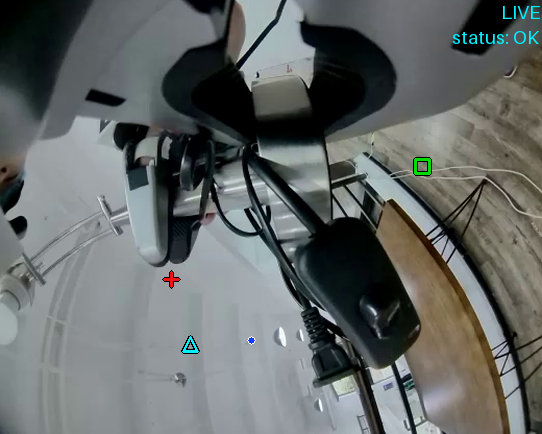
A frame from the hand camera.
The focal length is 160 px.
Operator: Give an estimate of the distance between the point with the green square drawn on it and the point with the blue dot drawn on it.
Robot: Estimated: 19.1 ft.
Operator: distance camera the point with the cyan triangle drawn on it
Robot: Depth: 8.3 ft.
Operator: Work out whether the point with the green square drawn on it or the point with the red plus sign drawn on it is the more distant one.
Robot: The point with the red plus sign drawn on it, I'd say.
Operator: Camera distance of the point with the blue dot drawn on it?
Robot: About 14.0 ft from the camera.
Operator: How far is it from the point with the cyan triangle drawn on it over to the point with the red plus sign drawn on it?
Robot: About 4.7 ft.
